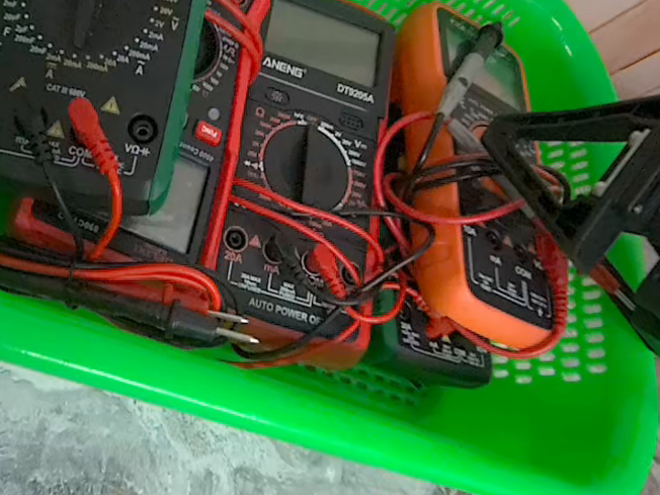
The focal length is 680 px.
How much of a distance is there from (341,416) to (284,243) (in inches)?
3.20

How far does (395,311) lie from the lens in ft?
1.100

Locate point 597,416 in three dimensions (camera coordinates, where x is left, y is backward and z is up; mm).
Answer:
(-119, -358, -72)

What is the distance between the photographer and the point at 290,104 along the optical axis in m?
0.335

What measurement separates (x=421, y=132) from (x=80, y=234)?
0.619 feet

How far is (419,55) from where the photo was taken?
364mm

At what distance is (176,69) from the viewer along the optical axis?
22.5cm

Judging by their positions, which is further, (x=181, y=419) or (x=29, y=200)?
(x=181, y=419)

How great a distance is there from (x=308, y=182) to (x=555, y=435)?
6.47 inches

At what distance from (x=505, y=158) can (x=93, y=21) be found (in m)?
0.173

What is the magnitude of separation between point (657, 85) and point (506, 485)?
0.502m

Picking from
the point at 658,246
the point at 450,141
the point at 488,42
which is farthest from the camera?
the point at 488,42

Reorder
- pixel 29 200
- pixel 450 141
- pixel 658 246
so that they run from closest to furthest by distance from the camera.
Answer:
pixel 29 200 < pixel 658 246 < pixel 450 141

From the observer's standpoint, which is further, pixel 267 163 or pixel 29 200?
pixel 267 163

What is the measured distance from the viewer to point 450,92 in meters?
0.341

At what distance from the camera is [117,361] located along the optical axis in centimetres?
19.4

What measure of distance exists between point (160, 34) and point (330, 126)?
0.418 ft

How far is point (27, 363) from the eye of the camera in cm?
17.9

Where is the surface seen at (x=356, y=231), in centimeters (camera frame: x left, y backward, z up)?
(-0.9, -31.7, 0.7)

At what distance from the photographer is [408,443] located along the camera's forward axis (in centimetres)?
25.4

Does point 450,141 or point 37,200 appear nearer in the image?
point 37,200

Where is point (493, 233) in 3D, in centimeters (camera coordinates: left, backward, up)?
(-7.1, -33.6, 0.7)

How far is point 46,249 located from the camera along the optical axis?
8.75 inches
